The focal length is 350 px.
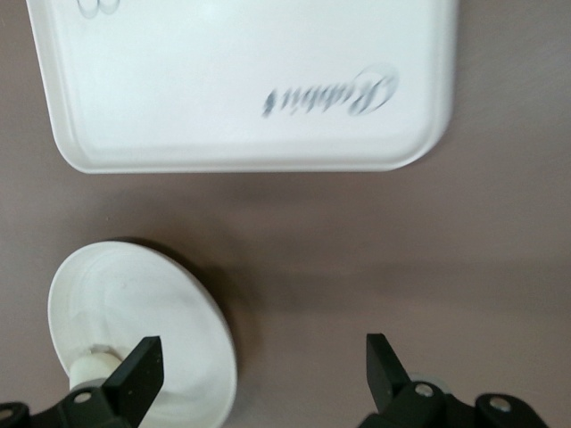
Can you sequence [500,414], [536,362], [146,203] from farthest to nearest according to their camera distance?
[146,203], [536,362], [500,414]

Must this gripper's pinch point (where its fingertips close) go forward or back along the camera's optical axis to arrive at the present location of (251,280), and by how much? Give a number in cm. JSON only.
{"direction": "forward", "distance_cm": 10.6}

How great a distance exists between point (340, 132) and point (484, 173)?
88 millimetres

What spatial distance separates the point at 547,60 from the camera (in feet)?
0.593

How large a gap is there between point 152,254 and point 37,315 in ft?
0.659

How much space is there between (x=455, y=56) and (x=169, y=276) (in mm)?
254

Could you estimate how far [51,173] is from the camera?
12.34 inches

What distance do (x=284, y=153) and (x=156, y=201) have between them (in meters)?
0.120

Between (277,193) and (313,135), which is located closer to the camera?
(313,135)

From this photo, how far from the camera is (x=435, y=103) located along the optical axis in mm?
197

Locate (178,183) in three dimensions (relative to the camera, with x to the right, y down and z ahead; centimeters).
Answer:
(-8.5, -2.5, 27.1)

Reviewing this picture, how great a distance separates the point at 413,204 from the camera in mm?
218

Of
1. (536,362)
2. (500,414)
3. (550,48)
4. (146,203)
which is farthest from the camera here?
(146,203)

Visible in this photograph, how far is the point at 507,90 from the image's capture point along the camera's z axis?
0.621ft

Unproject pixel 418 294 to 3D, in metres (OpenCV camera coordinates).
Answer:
(0.088, 0.053, 0.230)

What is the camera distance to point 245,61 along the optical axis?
223 mm

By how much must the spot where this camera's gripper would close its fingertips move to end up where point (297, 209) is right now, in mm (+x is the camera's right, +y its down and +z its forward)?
(18, -64, 80)

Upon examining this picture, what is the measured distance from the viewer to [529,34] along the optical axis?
7.11 inches

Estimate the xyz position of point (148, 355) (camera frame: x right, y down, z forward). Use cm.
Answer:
(-5.4, 5.4, 13.3)

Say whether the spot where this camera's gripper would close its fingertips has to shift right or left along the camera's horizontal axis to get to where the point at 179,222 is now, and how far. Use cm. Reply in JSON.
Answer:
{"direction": "left", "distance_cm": 7.6}

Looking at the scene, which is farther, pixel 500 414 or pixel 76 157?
pixel 76 157

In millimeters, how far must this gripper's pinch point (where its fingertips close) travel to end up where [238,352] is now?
141

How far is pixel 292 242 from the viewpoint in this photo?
0.824ft

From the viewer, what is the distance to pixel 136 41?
0.248m

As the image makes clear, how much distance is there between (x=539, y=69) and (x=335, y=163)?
11.9cm

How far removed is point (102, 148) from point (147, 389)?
0.222 metres

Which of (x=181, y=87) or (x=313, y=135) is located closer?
(x=313, y=135)
